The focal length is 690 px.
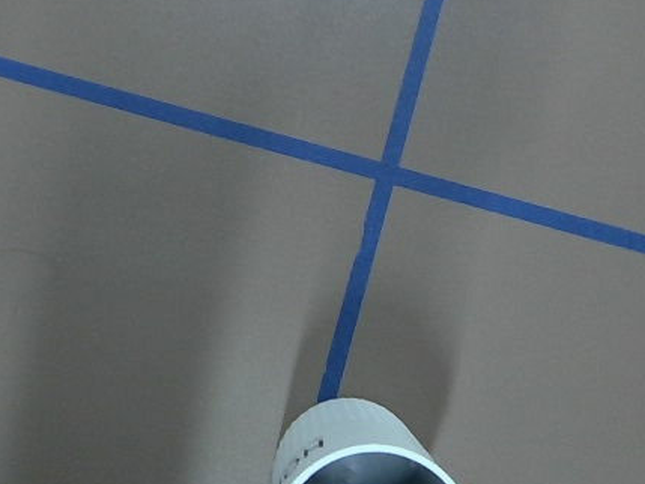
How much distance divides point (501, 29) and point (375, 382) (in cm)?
20.0

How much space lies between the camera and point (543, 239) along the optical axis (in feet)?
1.223

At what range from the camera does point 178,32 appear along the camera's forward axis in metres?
0.359

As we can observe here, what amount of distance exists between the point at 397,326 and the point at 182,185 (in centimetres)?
13.5

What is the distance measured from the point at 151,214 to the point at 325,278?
0.097 meters

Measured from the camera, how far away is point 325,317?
14.42 inches

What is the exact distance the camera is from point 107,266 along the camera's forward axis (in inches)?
14.12

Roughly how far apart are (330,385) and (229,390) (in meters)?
0.052

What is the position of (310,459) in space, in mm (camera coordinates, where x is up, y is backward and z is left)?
(-85, -278, 5)

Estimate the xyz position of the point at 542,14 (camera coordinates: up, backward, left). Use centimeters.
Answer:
(12.3, -37.1, -11.8)

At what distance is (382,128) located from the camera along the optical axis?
36.7 centimetres

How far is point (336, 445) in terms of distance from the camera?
0.278 metres

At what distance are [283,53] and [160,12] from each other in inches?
2.68

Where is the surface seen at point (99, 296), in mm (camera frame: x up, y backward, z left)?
(-28, -359, 115)

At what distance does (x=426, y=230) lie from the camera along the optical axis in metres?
0.369

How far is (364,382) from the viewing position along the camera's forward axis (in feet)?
1.206

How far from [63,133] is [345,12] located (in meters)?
0.161

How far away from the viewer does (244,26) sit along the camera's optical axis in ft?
1.185
